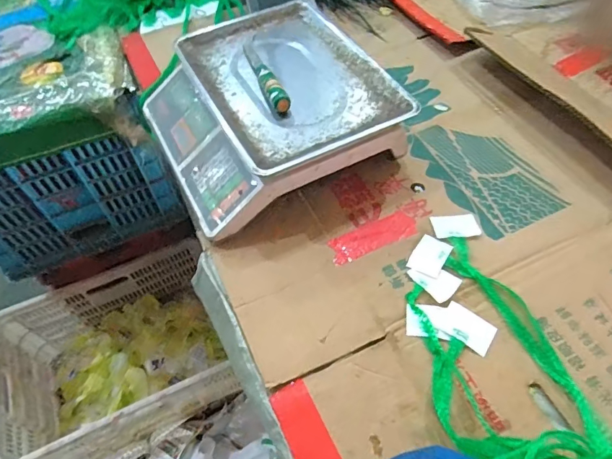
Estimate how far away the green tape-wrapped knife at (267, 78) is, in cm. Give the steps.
Opposite edges: (243, 45), (287, 114)
True size parallel to the image plane: about 12.0 cm
Size in the image = sqrt((287 - 243)^2 + (114 - 45)^2) = 82 px
Focal length: about 430 px
Depth = focal length * true size / size in the image = 430 * 12.0 / 82 = 62.9 cm
